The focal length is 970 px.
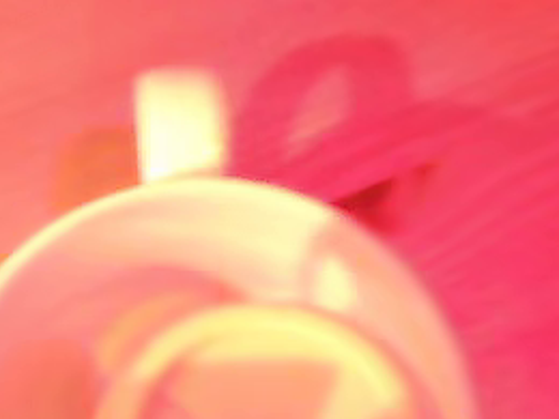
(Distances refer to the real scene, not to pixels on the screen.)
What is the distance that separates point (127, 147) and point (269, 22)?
5.0cm

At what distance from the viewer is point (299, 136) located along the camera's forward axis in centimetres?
25.0

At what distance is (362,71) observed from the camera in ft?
0.84

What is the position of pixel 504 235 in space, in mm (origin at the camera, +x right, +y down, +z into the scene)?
(57, 7, 249)

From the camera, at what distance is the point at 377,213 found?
247 mm

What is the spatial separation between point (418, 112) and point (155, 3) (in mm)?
74

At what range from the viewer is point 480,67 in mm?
259

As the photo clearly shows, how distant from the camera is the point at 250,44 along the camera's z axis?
10.03 inches

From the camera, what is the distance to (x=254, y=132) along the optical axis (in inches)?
9.82

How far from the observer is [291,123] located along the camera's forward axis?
251 millimetres

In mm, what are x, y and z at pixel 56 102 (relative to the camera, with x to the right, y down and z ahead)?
(-57, -28, 247)

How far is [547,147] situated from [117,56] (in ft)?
0.37

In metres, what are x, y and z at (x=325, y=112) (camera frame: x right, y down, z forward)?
(0.012, -0.025, 0.252)

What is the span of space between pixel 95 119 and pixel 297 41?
0.06 metres

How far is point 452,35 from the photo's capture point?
0.26m

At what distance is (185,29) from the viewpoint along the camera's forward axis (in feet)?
0.83

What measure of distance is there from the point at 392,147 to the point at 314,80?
0.087 ft
